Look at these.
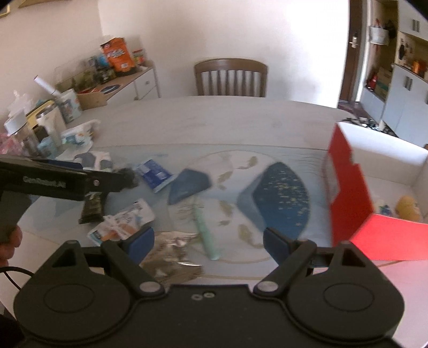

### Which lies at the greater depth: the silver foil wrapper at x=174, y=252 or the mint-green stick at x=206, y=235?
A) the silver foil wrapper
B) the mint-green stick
B

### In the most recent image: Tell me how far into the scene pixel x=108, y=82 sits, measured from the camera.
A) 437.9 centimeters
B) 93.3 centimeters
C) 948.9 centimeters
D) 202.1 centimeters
B

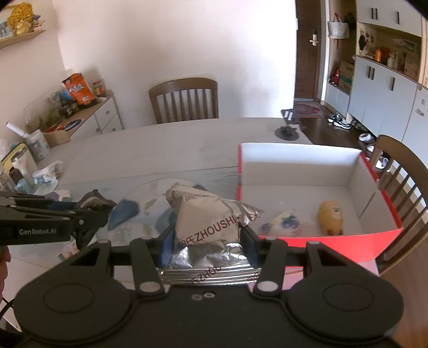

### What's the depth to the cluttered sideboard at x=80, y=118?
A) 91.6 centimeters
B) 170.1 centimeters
A

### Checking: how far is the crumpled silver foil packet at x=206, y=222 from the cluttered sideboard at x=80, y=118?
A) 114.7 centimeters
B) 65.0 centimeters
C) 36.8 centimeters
A

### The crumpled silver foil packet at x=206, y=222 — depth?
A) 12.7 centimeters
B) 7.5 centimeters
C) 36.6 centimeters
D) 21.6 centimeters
A

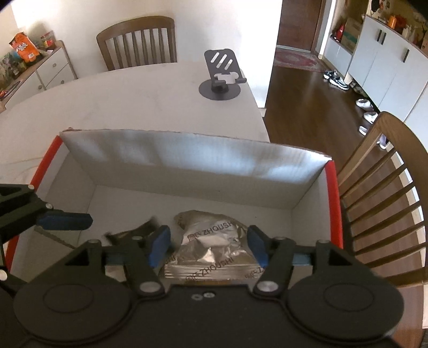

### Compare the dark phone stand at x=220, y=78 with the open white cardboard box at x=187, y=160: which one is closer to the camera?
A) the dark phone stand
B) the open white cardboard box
B

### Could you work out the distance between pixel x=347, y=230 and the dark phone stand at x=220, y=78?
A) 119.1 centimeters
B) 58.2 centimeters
B

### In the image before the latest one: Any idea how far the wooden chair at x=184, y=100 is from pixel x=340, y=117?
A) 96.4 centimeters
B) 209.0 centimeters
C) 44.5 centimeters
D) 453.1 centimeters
B

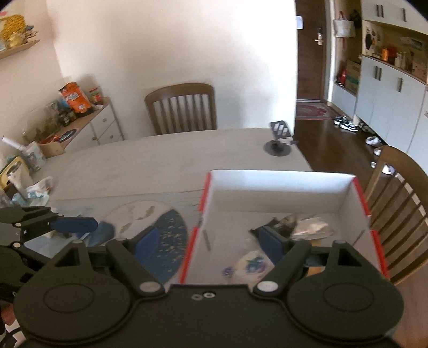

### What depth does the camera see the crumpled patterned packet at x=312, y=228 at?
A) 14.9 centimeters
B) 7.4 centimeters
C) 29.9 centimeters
C

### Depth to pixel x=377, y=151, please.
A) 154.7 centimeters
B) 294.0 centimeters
A

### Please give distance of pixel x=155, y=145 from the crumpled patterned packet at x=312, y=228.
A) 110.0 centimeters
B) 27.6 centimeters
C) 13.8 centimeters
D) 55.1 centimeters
D

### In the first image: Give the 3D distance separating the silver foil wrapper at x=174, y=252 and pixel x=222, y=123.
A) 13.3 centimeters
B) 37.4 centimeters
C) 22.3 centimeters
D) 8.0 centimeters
B

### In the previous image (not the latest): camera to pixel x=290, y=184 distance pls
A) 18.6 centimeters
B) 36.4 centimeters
A

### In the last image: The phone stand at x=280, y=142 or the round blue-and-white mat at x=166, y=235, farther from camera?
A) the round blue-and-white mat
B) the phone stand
B

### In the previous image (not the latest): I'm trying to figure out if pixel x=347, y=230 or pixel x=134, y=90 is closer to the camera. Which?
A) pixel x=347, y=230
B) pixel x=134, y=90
B

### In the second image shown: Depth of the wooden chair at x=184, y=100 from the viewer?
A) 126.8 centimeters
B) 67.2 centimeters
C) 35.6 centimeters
A

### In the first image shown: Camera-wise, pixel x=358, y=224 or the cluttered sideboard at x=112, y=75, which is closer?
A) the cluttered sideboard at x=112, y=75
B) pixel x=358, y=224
B

